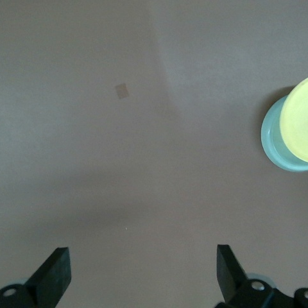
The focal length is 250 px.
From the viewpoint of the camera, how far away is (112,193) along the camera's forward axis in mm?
580

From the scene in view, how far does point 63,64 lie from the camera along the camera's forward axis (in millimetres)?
541

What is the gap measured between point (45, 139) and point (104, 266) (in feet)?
1.097

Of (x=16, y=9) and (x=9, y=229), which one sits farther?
(x=9, y=229)

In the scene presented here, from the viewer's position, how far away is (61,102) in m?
0.552

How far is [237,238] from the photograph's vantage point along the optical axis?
0.591 m

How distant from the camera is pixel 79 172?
0.575 m

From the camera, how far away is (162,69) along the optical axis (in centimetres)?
53.8

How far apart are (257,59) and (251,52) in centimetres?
2.0

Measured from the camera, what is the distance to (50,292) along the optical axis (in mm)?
124

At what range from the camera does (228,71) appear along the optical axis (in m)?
0.536

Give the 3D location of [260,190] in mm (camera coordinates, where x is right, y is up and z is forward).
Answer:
(250, -85, 573)

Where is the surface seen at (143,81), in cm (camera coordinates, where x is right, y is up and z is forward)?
(-2.3, 15.8, 54.2)

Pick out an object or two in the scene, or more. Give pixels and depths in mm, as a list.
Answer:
- green plate [279,149]: 517 mm

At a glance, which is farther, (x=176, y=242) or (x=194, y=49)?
(x=176, y=242)

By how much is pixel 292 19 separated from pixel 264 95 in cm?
16.8

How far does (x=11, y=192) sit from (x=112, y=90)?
0.335 m

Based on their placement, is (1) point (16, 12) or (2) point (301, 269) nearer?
(1) point (16, 12)
